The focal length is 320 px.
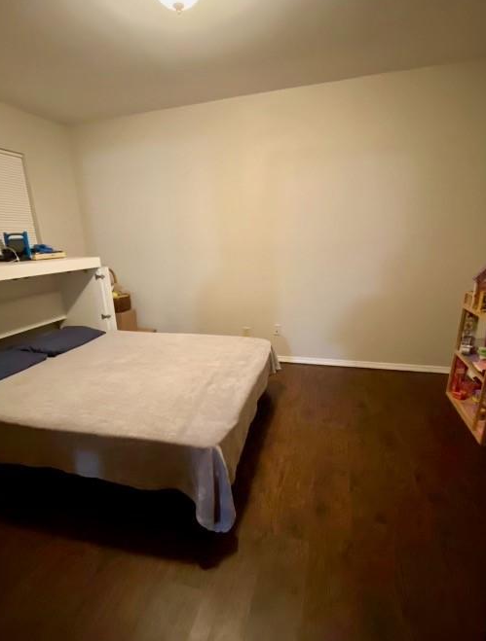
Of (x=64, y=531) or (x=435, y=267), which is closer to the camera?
(x=64, y=531)

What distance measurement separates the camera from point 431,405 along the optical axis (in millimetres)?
2595

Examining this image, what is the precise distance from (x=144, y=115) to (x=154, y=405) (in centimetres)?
310

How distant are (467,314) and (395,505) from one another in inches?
59.7

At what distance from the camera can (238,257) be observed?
3.48 m

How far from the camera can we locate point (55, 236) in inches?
136

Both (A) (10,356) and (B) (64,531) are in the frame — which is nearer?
(B) (64,531)

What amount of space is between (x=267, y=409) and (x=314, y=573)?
1333mm

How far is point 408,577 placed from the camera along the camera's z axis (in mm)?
1252

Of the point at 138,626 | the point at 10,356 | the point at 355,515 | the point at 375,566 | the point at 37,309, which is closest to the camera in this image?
the point at 138,626

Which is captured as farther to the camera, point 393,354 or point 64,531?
point 393,354

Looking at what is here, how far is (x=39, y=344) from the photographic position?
2420 millimetres

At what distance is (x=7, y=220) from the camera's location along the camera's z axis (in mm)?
2895

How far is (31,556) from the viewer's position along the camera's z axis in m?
1.32

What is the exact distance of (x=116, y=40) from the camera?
6.98 ft

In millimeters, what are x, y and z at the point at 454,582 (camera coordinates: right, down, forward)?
(846, 1057, 1237)

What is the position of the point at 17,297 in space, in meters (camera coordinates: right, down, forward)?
(-1.96, -0.19, 2.71)

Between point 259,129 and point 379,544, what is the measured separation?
3328 millimetres

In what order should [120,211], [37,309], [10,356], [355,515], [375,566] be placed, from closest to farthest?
[375,566] < [355,515] < [10,356] < [37,309] < [120,211]

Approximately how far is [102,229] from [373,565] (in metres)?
3.91

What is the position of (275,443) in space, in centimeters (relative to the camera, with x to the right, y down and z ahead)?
(21, 84, 211)

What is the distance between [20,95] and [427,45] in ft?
10.3

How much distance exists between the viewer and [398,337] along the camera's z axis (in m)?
3.23
